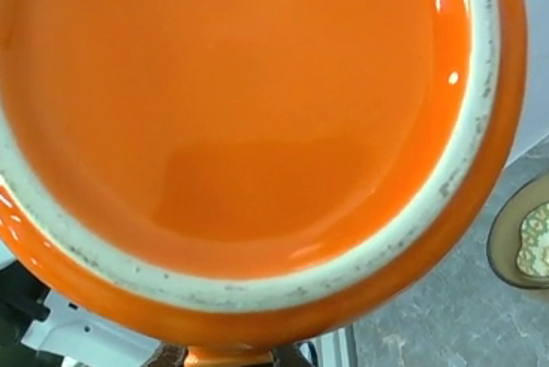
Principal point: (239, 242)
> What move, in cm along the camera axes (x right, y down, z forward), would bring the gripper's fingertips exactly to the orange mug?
(0.1, -4.1, -6.4)
